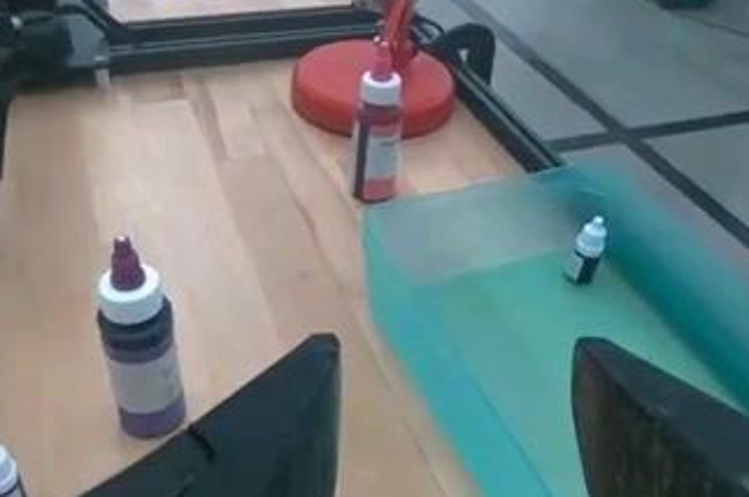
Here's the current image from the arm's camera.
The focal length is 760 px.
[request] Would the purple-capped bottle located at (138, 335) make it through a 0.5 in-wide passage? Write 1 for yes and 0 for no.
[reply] 0
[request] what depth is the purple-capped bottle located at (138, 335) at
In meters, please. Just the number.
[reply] 0.350
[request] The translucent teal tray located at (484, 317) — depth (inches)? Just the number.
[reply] 19.1
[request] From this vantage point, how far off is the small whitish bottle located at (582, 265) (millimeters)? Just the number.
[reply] 507
